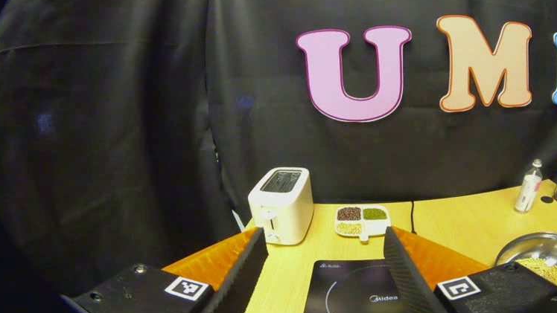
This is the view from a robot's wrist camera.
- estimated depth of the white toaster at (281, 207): 0.51 metres
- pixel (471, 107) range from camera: 0.46 metres
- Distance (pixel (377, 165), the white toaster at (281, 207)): 0.31 metres
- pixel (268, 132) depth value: 0.71 metres
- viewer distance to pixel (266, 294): 0.40 metres
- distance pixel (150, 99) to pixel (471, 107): 0.86 metres
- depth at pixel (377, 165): 0.63 metres
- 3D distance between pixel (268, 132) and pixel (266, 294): 0.50 metres
